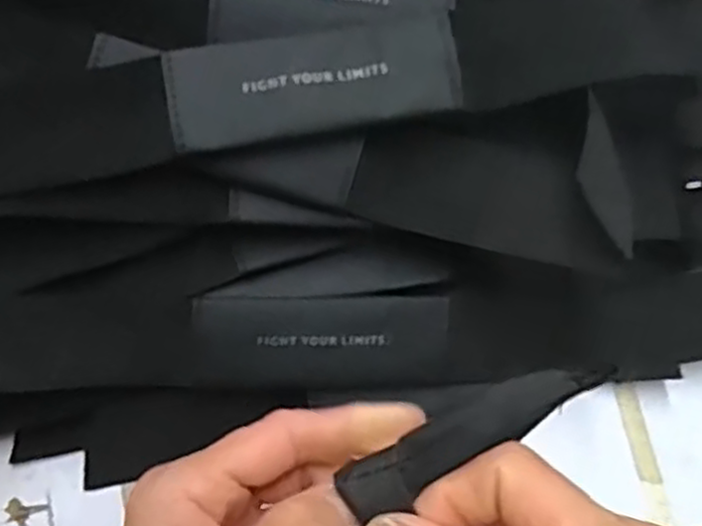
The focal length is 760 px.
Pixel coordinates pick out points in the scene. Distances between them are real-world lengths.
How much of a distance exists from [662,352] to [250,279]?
0.599ft

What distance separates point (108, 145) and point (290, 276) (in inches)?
3.45

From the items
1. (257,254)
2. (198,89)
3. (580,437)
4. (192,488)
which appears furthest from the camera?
(580,437)

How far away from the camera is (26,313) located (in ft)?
0.970

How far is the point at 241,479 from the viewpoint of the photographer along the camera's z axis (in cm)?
21.8

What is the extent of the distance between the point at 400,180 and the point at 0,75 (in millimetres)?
152

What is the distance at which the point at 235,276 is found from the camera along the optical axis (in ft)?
1.015

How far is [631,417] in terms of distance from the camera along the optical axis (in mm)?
343

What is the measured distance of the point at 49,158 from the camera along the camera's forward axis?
27.5cm

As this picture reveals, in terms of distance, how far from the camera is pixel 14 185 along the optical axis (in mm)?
276

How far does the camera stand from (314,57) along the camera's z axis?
0.286m

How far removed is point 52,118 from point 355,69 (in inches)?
4.37

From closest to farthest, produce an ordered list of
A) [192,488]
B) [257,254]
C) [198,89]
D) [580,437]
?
[192,488] < [198,89] < [257,254] < [580,437]

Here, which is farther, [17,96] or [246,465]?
[17,96]

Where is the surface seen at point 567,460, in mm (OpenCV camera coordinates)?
(99, 91, 349)

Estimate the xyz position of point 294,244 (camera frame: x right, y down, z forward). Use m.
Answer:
(-0.024, -0.007, 0.315)

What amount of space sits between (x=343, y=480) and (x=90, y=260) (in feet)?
0.471

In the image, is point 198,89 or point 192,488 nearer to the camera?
point 192,488

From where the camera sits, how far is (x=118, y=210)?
29.0 centimetres

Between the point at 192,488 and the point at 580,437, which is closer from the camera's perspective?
the point at 192,488

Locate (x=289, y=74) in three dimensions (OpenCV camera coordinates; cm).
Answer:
(-2.3, -6.6, 28.3)

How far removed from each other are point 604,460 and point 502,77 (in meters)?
0.175

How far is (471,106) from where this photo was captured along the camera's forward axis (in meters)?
0.285
